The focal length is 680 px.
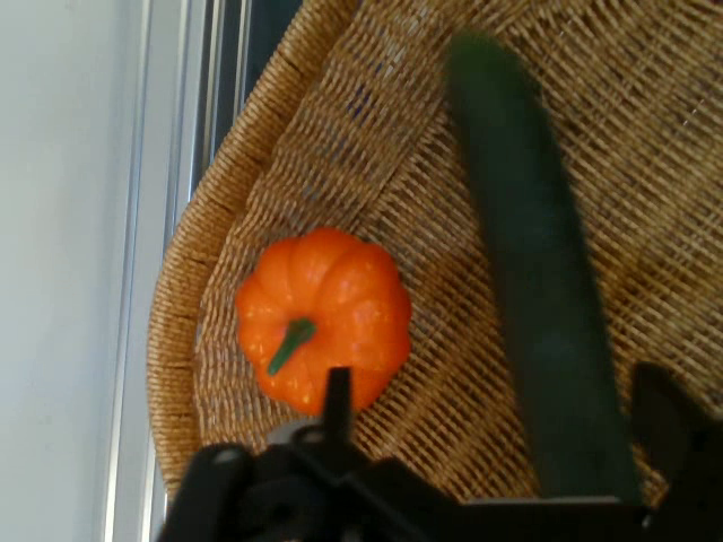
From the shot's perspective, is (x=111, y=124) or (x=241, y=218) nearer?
(x=241, y=218)

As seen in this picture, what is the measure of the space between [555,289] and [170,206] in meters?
0.25

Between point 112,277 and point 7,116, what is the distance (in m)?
0.11

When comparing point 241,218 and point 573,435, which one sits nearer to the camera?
point 573,435

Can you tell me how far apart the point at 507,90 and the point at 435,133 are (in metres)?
0.05

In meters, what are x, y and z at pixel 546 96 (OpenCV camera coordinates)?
(0.078, -0.074, 0.293)

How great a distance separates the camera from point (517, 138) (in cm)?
26.1

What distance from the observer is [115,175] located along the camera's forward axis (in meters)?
0.42

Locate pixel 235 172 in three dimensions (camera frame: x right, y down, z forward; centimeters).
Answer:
(-5.4, -4.2, 29.2)

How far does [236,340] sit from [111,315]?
0.15 m

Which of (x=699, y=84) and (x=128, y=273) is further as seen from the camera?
(x=128, y=273)

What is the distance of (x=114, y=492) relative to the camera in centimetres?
42.4

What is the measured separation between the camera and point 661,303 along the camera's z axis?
10.99 inches

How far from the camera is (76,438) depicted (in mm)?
421

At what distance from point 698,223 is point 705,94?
0.167 feet

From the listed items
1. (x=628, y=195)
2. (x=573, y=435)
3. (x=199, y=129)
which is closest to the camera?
(x=573, y=435)

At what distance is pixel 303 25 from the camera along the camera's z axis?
0.908 ft

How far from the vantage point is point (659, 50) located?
278 millimetres

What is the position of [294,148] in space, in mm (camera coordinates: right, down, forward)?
(-30, -54, 300)

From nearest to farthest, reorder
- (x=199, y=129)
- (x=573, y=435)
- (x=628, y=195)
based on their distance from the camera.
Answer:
(x=573, y=435), (x=628, y=195), (x=199, y=129)

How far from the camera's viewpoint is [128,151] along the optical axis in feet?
1.40

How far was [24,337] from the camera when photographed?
40.0cm

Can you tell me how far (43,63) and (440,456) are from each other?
1.024 feet
